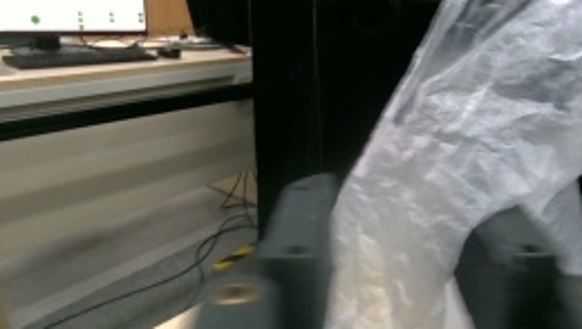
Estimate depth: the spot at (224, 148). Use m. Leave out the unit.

2.09

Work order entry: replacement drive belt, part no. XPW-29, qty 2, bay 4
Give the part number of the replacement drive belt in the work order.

XPW-29

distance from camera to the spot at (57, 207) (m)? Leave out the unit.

1.58

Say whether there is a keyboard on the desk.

Yes, there is a dark keyboard on the desk.

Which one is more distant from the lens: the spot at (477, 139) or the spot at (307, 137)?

spot at (307, 137)

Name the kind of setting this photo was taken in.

An office or lab workspace

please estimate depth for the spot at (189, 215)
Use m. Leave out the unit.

2.30

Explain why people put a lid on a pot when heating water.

A lid keeps heat and steam in, so the water boils sooner.

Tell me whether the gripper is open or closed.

The gripper is partly open, with its jaws apart around some clear plastic.

